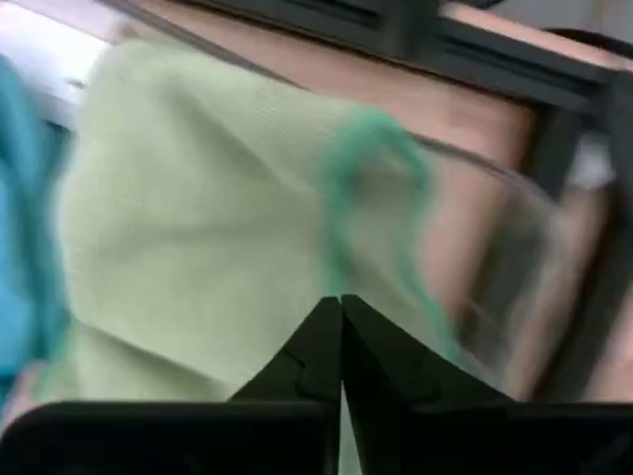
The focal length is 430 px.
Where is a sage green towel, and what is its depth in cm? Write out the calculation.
Pixel: (245, 197)
Opposite edges: (58, 220), (421, 223)
Apparent size = √((421 - 58)² + (223 - 220)²) = 363 px
Real size ≈ 15.4 cm
Distance = focal length × real size / apparent size = 430 × 15.4 / 363 = 18.2 cm
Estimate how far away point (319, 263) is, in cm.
18.7
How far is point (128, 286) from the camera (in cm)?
17.1
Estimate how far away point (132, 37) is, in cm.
16.5
